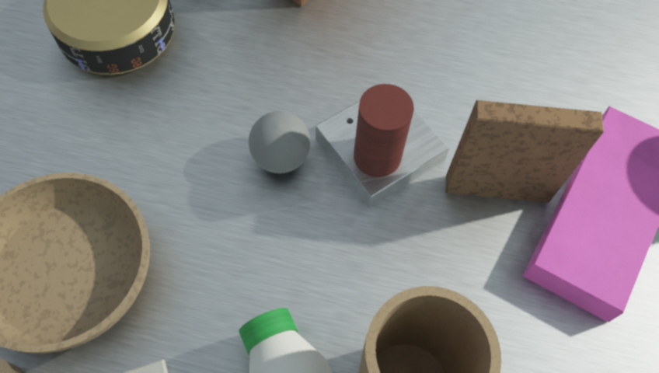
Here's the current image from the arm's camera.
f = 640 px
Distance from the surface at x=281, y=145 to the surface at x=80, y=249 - 5.4 inches
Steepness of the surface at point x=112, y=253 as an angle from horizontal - 0 deg
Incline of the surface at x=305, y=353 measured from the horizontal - 45 deg
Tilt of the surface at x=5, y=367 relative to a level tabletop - 90 deg
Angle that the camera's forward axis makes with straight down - 27 deg
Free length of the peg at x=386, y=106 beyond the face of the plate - 2.2 inches
